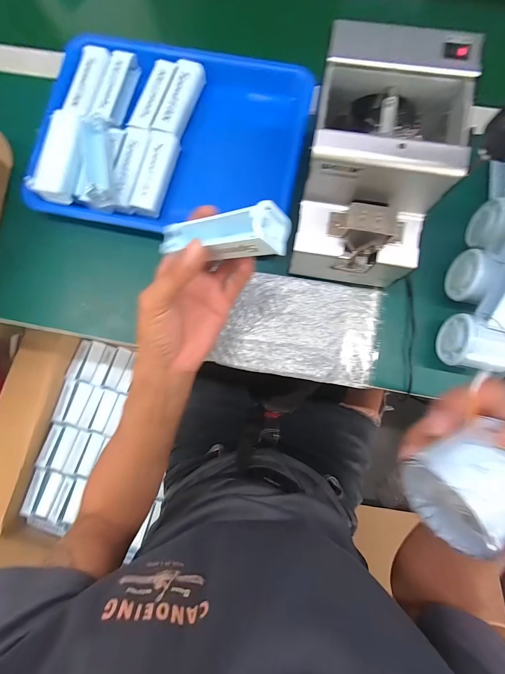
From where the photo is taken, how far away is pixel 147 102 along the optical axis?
0.386m

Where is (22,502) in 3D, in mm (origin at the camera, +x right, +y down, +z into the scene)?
(-539, 389, 704)

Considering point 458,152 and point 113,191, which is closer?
point 458,152

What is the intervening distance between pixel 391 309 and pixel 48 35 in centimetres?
75.4

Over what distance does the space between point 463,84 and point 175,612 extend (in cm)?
47.8

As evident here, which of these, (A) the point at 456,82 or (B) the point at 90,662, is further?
(A) the point at 456,82

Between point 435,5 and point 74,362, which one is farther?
point 74,362

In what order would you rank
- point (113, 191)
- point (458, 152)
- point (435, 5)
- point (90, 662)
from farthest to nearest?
point (435, 5)
point (113, 191)
point (458, 152)
point (90, 662)

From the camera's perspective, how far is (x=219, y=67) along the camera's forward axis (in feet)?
1.295

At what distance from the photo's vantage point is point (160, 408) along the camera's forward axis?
301mm

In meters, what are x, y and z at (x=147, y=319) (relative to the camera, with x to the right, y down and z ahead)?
(-0.086, -0.015, 0.248)

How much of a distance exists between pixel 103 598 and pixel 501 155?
0.418 metres

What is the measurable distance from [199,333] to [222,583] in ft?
0.720

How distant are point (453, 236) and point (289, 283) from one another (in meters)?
0.213

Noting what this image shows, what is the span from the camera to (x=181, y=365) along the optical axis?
0.280 meters

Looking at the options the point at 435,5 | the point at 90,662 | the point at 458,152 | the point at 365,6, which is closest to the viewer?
the point at 90,662

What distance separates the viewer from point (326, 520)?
1.349 feet

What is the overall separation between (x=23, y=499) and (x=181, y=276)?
0.797 meters

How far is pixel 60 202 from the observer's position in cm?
37.0

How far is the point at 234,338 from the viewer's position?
14.59 inches

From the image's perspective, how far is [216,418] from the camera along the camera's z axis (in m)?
0.562

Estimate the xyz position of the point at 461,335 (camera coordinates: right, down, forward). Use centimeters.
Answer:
(22.0, -0.1, 31.7)

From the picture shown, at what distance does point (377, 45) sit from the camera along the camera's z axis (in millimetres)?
250
